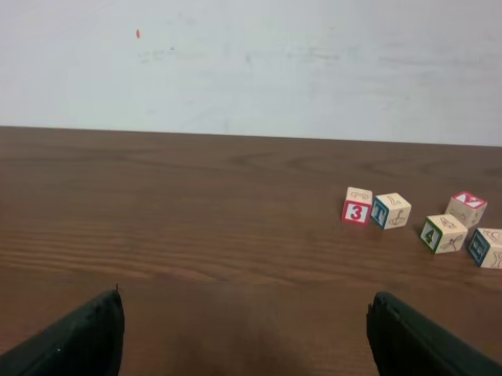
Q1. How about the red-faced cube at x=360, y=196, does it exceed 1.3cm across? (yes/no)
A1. Yes.

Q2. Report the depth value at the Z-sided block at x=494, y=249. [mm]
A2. I'd say 329mm.

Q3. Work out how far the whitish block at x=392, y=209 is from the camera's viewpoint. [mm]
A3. It's 377mm away.

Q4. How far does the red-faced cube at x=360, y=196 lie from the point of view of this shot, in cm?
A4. It's roughly 39.7cm from the lens.

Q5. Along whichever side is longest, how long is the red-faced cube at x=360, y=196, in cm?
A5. 4.0cm, roughly.

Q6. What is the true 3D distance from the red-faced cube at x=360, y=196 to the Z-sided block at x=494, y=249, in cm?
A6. Close to 13.8cm.

